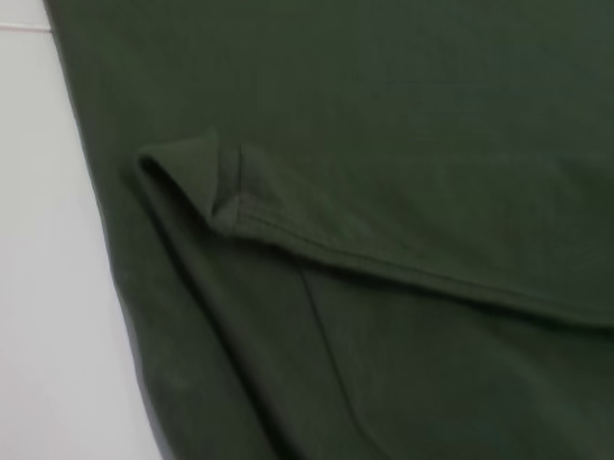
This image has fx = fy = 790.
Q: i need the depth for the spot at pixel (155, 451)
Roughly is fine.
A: The distance between the lens and the spot at pixel (155, 451) is 0.22 m.
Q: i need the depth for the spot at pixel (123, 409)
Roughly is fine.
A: The distance between the lens and the spot at pixel (123, 409) is 0.22 m.
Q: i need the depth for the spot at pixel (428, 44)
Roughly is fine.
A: The distance between the lens and the spot at pixel (428, 44) is 0.38 m.
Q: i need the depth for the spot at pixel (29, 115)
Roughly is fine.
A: The distance between the lens and the spot at pixel (29, 115) is 0.27 m.
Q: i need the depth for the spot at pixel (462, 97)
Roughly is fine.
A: The distance between the lens and the spot at pixel (462, 97) is 0.36 m.
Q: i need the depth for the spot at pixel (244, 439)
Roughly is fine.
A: The distance between the lens and the spot at pixel (244, 439) is 0.22 m.
